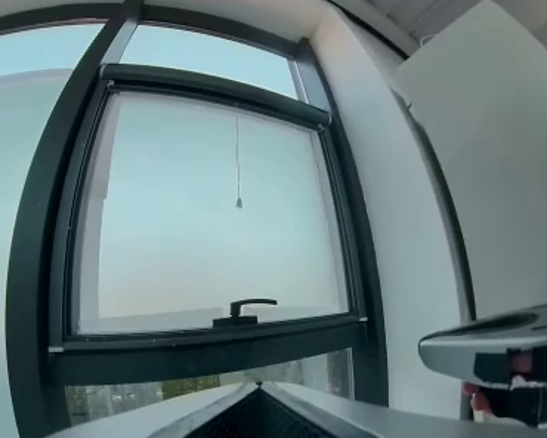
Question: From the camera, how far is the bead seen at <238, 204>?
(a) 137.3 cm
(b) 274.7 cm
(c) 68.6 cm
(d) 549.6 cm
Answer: c

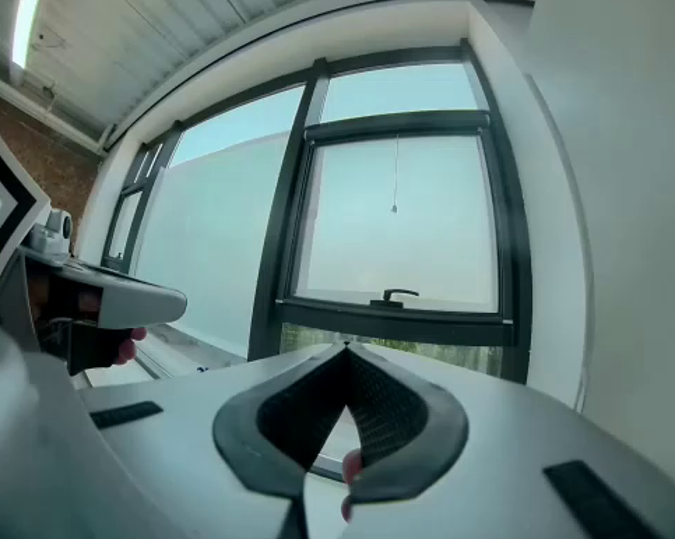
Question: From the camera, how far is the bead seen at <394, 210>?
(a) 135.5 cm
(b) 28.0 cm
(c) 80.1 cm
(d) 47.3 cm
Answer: c

